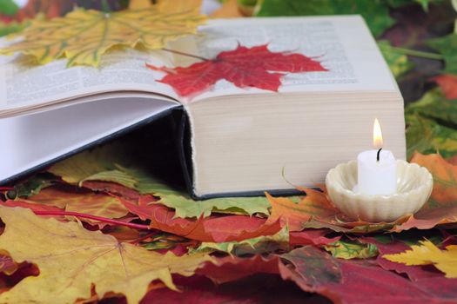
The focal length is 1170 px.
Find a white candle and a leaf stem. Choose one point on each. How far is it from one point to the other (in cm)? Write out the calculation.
White candle: pixel (377, 168), depth ≈ 72.4 cm
Leaf stem: pixel (93, 218), depth ≈ 75.3 cm
Offset in the image plane ≈ 18.2 cm
Depth offset = 75.3 - 72.4 = 2.9 cm
Distance = sqrt(offset in the image plane^2 + depth offset^2) = sqrt(18.2^2 + 2.9^2) = 18.4 cm
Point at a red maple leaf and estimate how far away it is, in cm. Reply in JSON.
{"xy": [238, 70], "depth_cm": 81.2}
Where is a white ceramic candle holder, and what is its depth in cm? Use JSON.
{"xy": [379, 204], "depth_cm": 71.7}
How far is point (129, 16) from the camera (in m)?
0.92
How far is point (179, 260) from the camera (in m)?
0.70
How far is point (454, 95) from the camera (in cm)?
95.0
